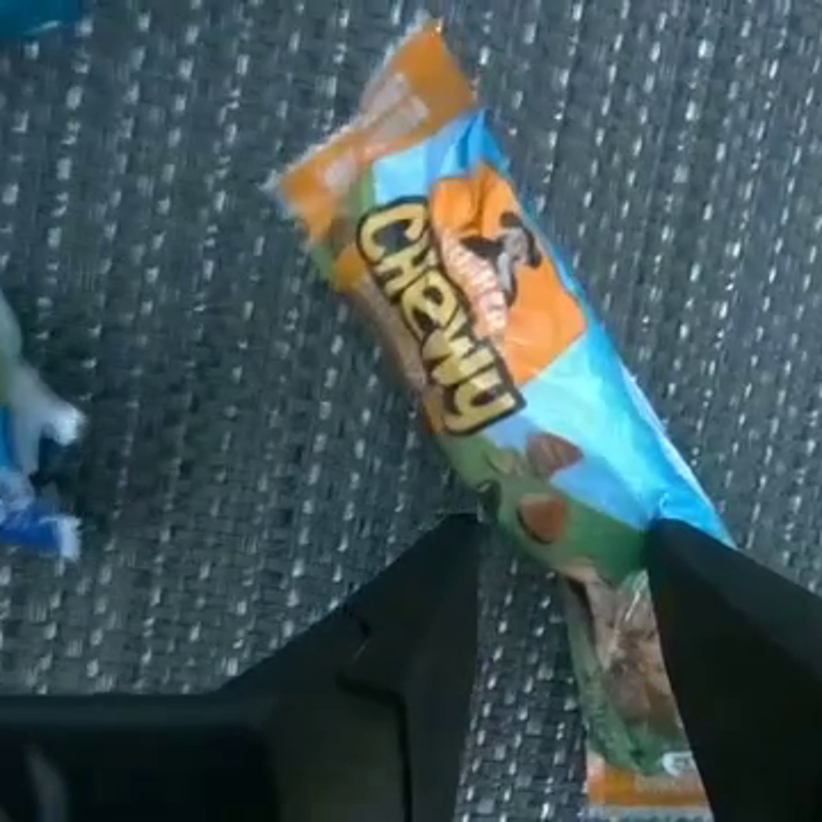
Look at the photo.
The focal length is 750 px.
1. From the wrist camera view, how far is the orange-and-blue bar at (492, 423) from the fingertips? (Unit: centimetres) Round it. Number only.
2
